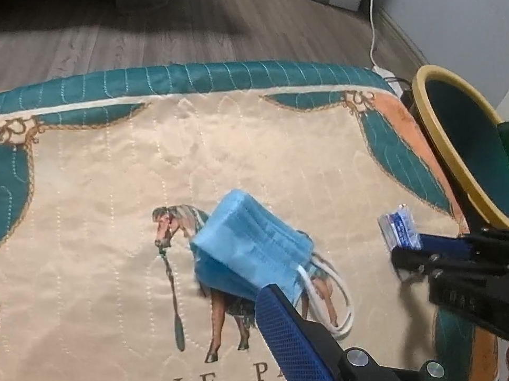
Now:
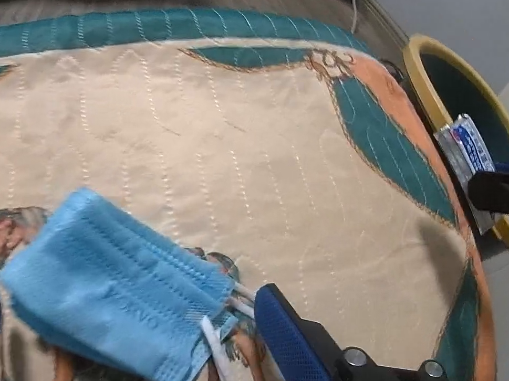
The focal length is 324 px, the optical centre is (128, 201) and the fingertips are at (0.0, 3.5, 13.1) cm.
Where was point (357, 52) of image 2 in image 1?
[377, 89]
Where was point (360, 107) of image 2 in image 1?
[379, 133]
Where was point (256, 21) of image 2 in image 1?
[306, 71]
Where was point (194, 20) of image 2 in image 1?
[266, 72]
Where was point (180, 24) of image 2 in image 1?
[257, 76]
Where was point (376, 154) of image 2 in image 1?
[391, 166]
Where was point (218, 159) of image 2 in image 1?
[292, 173]
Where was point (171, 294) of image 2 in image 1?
[282, 252]
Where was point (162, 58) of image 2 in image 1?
[248, 102]
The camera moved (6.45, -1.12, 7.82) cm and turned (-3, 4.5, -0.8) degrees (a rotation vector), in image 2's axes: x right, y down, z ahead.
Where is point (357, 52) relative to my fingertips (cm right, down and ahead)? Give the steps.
Same point in image 1: (377, 89)
Lens distortion: too large to triangulate
Depth by eye ≈ 18.8 cm
Right of the camera ≈ 18.1 cm
Down from the camera ≈ -11.8 cm
Offset = (right, down, depth) - fingertips = (18.1, -11.8, 18.8) - (0.0, 3.5, 13.1) = (18.1, -15.3, 5.7) cm
Would closing now pinch that exact spot? no
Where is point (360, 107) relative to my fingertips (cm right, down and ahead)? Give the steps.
Same point in image 1: (379, 133)
Lens distortion: too large to triangulate
Depth by eye ≈ 16.7 cm
Right of the camera ≈ 15.3 cm
Down from the camera ≈ -6.2 cm
Offset = (right, down, depth) - fingertips = (15.3, -6.2, 16.7) - (0.0, 3.5, 13.1) = (15.3, -9.7, 3.6) cm
Would closing now pinch that exact spot? no
